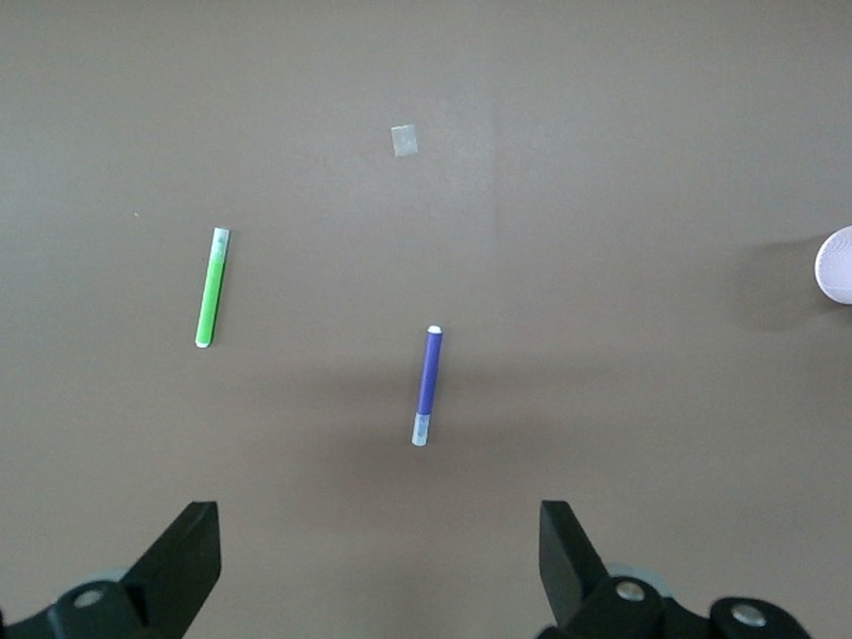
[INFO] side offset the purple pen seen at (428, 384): 2.3 cm right.
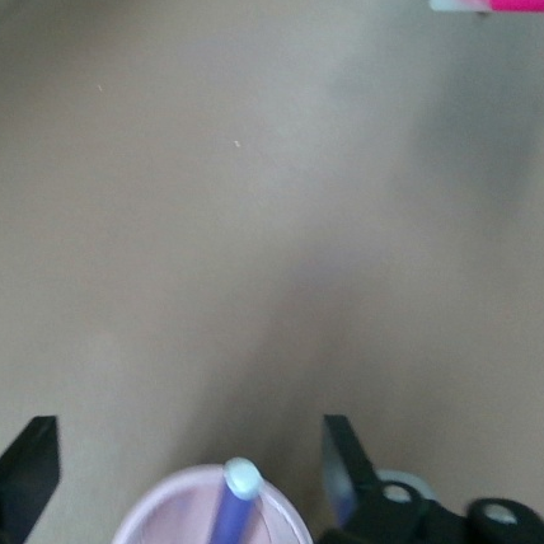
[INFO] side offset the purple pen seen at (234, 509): 1.6 cm right.
